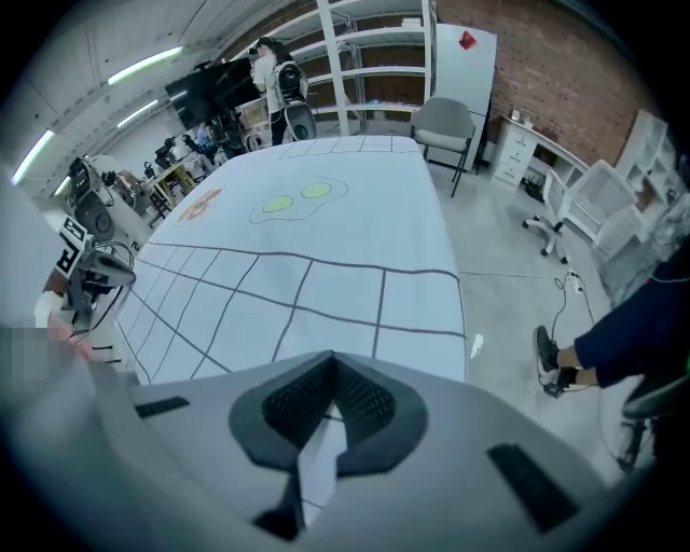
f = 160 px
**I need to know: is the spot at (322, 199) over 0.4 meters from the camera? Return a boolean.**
False

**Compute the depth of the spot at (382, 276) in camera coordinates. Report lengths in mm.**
136 millimeters, roughly.

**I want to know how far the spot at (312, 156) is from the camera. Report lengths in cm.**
31.5 centimeters, roughly.

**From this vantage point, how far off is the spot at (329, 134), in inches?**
Roughly 80.0 inches from the viewpoint.

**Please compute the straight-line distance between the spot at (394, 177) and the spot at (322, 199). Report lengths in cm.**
They're about 11.8 centimeters apart.

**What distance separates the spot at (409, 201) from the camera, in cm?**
It's about 18.6 centimeters away.

